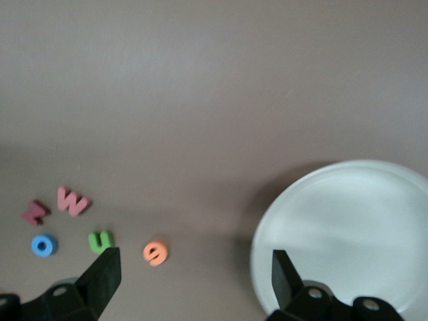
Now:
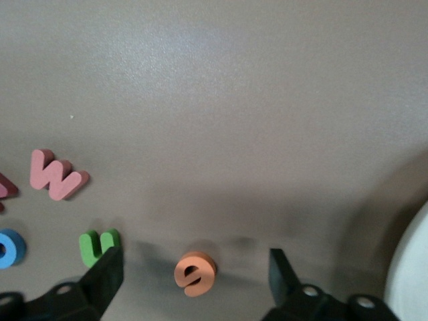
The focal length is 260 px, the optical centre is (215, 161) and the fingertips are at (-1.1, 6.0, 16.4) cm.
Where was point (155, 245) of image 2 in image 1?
[132, 237]
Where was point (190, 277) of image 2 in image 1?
[152, 254]
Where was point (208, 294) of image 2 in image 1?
[164, 263]
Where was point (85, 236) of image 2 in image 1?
[91, 235]
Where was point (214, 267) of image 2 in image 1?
[167, 247]
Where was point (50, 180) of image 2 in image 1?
[69, 204]
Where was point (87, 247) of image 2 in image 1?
[93, 241]
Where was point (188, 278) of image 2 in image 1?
[151, 255]
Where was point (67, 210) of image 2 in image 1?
[80, 220]
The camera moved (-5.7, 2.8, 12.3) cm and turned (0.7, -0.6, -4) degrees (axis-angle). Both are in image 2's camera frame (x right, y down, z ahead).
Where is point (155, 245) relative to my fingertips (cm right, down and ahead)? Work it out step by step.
In image 1: (132, 237)
Lens distortion: small
Corrected for the turn = (132, 237) rotated by (-0.7, 0.6, 4) degrees = (130, 234)
Parallax in x = 130 - 155 = -25 px
Pixels from centre = 130 - 215 = -85 px
Depth = (focal length × move right - pixels from centre × move ahead) / parallax = (260 × (-5.7) - (-85) × 12.3) / (-25) = (-1482 - (-1045.5)) / (-25) = -436.5 / (-25) = 17.5 cm
Right of the camera = (x - centre x) × depth / focal length = (155 - 215) × 17.5 / 260 = -4.0 cm
Down from the camera = (y - centre y) × depth / focal length = (245 - 161) × 17.5 / 260 = 5.7 cm
Offset = (right, down, depth) - fingertips = (-4.0, 5.7, 17.5) - (-1.1, 6.0, 16.4) = (-2.9, -0.3, 1.1) cm
Is that point where the fingertips would close? maybe
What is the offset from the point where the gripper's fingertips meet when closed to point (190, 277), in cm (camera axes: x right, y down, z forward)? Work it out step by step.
In image 1: (152, 254)
Lens distortion: small
Corrected for the turn = (152, 254) rotated by (-0.7, 0.6, 4) degrees = (148, 253)
Parallax in x = 148 - 190 = -42 px
Pixels from centre = 148 - 215 = -67 px
Depth = (focal length × move right - pixels from centre × move ahead) / parallax = (260 × (-5.7) - (-67) × 12.3) / (-42) = (-1482 - (-824.1)) / (-42) = -657.9 / (-42) = 15.7 cm
Right of the camera = (x - centre x) × depth / focal length = (190 - 215) × 15.7 / 260 = -1.5 cm
Down from the camera = (y - centre y) × depth / focal length = (277 - 161) × 15.7 / 260 = 7.0 cm
Offset = (right, down, depth) - fingertips = (-1.5, 7.0, 15.7) - (-1.1, 6.0, 16.4) = (-0.4, 1.0, -0.7) cm
Is that point where the fingertips would close? yes
